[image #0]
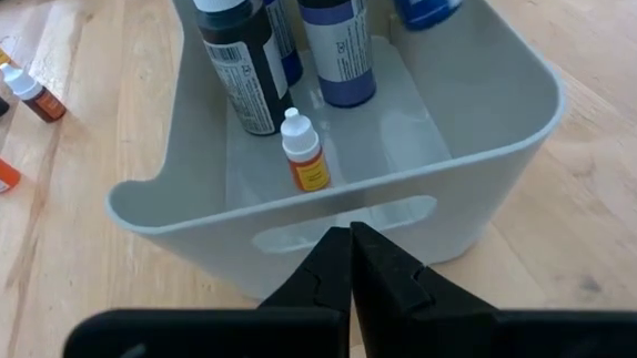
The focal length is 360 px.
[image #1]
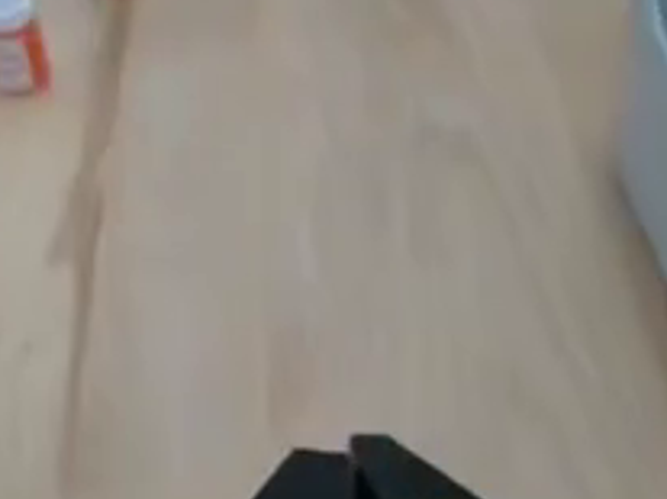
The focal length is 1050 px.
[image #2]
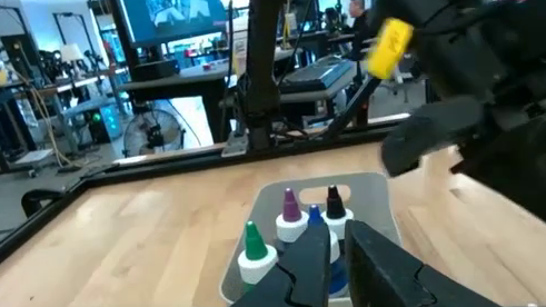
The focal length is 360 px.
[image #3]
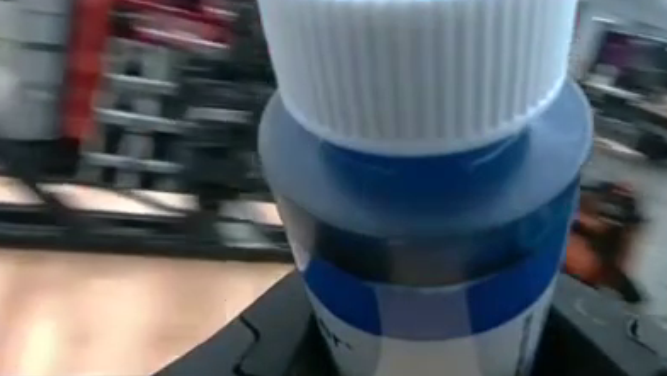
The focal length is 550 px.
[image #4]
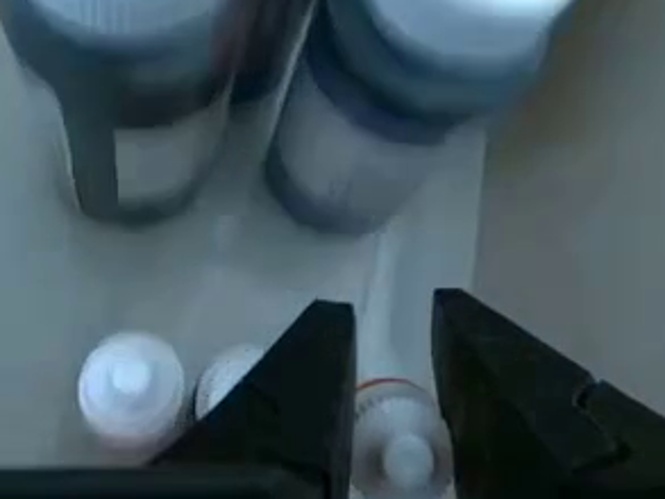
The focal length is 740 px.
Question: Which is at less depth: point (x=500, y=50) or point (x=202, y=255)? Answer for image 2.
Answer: Point (x=500, y=50)

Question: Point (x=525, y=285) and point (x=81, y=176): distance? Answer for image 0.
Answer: 26.4 cm

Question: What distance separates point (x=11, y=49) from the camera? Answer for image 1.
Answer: 33.2 cm

